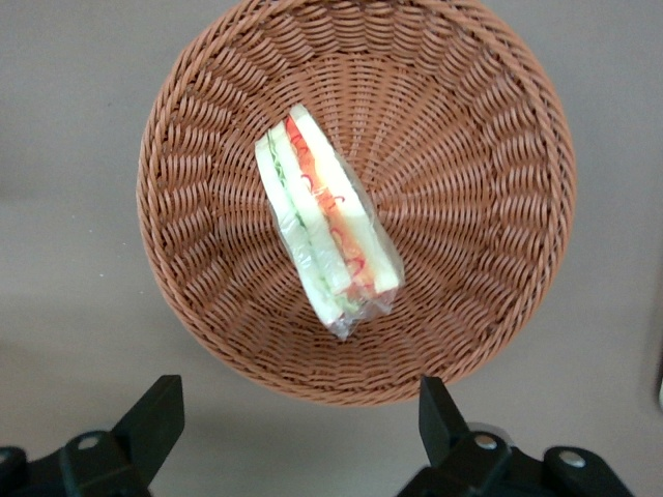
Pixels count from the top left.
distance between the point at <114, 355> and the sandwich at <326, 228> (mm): 259
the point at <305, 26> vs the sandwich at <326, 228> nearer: sandwich at <326, 228>
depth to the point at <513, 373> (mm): 356
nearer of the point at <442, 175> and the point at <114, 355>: point at <442, 175>
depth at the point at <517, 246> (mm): 289
